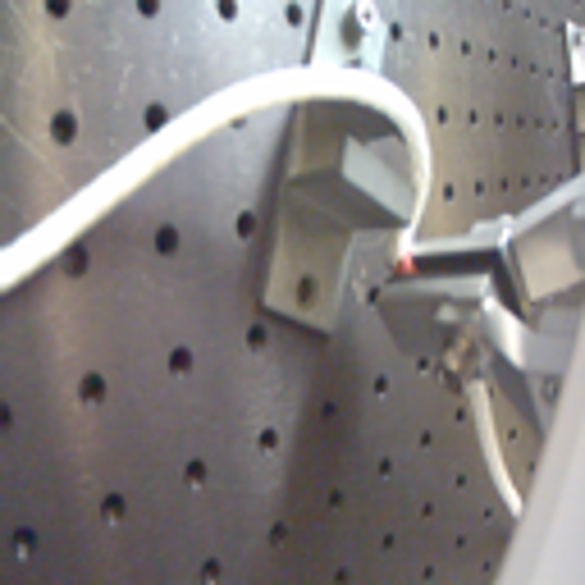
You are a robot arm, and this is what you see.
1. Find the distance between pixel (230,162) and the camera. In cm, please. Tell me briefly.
About 13.6 centimetres.
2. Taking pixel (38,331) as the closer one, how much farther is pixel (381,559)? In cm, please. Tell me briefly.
Estimated 7.5 centimetres.
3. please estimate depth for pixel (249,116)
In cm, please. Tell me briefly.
Maybe 13.8 centimetres.
